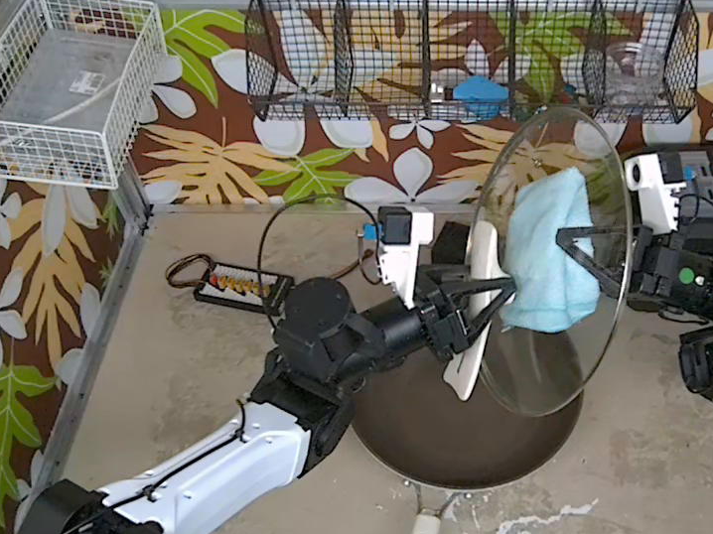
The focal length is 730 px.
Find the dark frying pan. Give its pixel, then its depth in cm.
(443, 443), 90.7 cm
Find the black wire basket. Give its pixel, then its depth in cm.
(430, 40), 98.6 cm
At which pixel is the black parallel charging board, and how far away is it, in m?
(225, 285), 1.108 m
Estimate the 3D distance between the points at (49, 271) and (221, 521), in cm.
62.6
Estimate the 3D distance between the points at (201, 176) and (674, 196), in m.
0.824
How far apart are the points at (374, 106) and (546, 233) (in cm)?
52.3
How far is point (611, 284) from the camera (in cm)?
69.3
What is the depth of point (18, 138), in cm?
78.3
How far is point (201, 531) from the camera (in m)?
0.515
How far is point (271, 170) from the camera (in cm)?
122.4
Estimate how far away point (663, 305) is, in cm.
70.0
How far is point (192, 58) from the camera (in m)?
1.045
